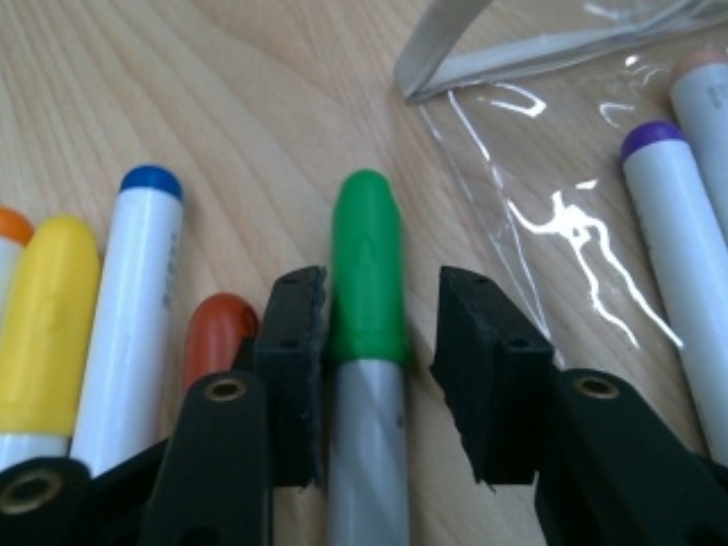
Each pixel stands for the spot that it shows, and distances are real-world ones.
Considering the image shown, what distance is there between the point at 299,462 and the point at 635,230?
109mm

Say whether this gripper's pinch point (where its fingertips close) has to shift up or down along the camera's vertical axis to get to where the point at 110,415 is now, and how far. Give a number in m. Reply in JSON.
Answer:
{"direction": "down", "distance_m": 0.019}

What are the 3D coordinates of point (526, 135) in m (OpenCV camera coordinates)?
(0.046, -0.039, 0.143)

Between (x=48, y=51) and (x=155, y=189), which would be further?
(x=48, y=51)

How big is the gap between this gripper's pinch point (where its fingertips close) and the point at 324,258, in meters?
0.018

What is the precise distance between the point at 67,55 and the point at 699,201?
0.574ft

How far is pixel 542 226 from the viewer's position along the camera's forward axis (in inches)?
5.16

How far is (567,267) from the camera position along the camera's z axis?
0.126 metres

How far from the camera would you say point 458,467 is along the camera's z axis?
103 mm

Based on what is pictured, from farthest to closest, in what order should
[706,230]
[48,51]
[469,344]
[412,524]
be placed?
1. [48,51]
2. [706,230]
3. [412,524]
4. [469,344]

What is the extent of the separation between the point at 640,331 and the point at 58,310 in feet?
0.423

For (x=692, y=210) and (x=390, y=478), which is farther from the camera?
(x=692, y=210)

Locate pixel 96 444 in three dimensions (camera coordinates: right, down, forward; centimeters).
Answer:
(-4.8, 3.1, 8.5)

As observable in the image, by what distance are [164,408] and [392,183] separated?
7.8cm

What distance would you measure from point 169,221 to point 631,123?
0.132 metres

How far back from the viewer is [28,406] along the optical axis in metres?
0.085

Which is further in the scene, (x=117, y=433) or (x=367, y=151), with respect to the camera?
(x=367, y=151)

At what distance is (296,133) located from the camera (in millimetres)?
136

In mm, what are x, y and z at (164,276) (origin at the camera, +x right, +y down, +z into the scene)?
(-42, 1, 102)

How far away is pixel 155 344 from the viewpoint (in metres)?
0.096

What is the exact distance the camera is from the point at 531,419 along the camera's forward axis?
71 mm

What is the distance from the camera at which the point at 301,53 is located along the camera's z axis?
0.489ft

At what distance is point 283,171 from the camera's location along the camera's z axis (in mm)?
130

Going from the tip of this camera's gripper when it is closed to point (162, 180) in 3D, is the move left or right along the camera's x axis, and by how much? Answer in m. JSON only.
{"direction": "left", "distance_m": 0.049}

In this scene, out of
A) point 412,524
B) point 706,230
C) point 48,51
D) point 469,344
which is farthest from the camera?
point 48,51

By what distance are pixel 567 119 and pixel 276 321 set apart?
0.116 metres

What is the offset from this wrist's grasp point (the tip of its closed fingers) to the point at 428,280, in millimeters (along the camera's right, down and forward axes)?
(13, -5, 8)
